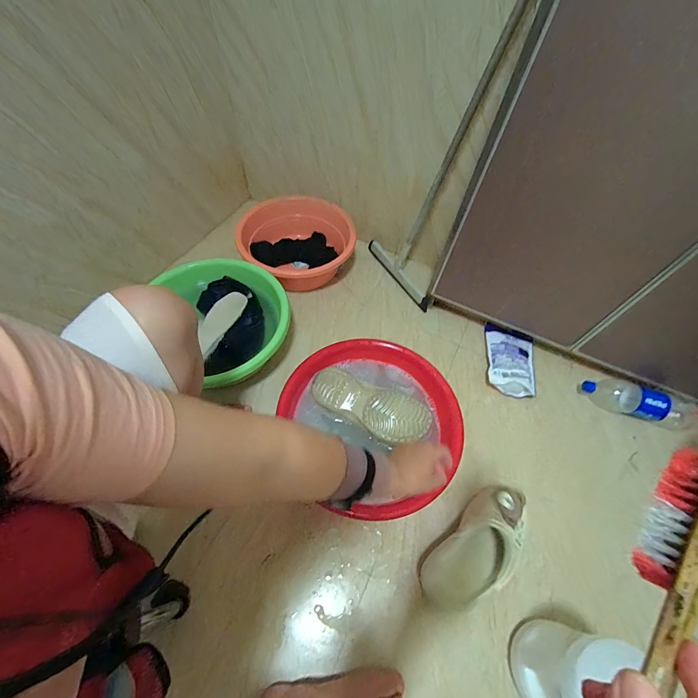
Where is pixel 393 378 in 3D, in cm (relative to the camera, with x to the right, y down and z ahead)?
(10.7, 7.1, 77.9)

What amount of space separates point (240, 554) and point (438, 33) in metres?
1.118

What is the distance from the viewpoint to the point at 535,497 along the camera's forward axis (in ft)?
2.379

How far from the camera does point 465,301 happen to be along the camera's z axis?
894mm

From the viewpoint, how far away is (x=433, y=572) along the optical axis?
56.5 cm

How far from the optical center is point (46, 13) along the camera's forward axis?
0.538 meters

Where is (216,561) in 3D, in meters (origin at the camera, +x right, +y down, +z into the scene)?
(-0.249, 0.400, 0.618)

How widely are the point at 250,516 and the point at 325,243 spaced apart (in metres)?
0.819

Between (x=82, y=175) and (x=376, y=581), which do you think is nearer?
(x=376, y=581)

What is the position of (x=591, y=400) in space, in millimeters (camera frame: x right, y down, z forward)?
(617, 131, 836)

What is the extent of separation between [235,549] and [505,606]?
1.707ft

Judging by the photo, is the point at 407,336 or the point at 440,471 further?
the point at 407,336

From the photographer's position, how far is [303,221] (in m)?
1.064

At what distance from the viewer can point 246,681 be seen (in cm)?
53.3

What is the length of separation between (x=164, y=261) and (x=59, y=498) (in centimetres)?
104.6

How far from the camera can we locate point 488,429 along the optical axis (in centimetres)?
77.9

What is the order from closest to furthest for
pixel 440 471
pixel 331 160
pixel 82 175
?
1. pixel 440 471
2. pixel 82 175
3. pixel 331 160

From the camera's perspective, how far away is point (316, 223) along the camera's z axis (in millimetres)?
1074

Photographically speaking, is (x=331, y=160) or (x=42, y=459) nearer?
(x=42, y=459)

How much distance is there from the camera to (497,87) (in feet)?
2.156

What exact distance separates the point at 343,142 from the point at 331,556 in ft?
3.498

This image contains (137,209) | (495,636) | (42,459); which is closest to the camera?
(42,459)

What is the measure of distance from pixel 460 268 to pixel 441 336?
19.4cm
